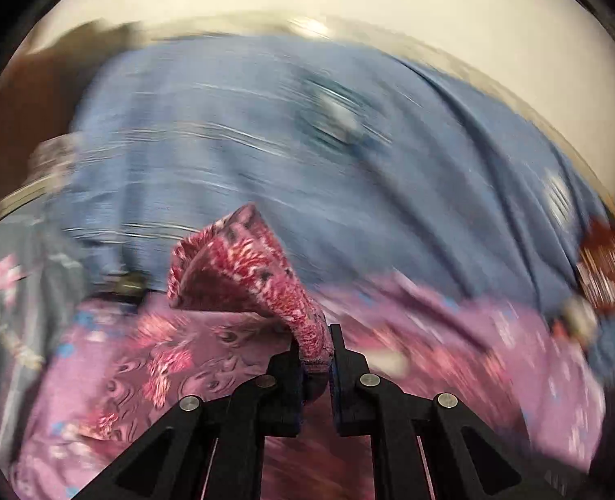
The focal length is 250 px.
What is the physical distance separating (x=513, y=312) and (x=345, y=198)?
342 mm

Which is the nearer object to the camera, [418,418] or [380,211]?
[418,418]

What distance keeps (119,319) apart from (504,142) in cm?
61.4

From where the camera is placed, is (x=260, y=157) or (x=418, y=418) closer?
(x=418, y=418)

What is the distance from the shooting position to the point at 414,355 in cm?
22.7

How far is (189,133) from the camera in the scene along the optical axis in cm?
28.8

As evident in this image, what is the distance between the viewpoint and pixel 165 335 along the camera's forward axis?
9.22 inches

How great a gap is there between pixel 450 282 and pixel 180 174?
0.401 meters

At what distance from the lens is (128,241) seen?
28.4cm

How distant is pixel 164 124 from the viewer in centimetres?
28.3

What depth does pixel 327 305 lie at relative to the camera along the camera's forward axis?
0.304 m

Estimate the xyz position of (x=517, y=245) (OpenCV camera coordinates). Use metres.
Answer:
(0.346, -0.016, 0.311)

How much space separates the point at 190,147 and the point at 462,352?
16.36 inches

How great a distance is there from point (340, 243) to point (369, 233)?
0.039 metres

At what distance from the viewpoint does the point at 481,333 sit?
0.268 m

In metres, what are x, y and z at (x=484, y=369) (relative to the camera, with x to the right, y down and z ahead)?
(0.213, 0.139, 0.222)

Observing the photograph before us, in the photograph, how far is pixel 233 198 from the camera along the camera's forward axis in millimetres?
297

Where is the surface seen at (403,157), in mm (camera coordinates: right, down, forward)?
(121, -120, 293)

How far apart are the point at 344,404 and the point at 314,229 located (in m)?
0.248

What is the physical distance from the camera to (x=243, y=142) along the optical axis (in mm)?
293

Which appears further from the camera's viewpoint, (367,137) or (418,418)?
(367,137)
